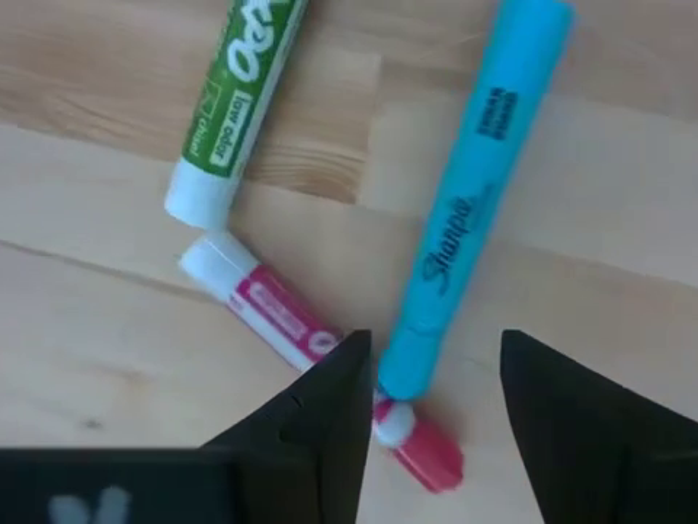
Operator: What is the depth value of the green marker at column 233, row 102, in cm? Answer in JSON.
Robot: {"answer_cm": 12.2}
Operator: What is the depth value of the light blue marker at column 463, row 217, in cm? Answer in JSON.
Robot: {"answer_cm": 11.5}
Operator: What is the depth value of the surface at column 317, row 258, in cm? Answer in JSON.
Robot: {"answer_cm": 14.7}
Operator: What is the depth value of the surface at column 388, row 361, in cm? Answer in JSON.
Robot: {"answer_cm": 13.8}
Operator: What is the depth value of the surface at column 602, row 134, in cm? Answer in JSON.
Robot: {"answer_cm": 11.4}
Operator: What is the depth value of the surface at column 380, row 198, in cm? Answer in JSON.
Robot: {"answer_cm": 13.6}
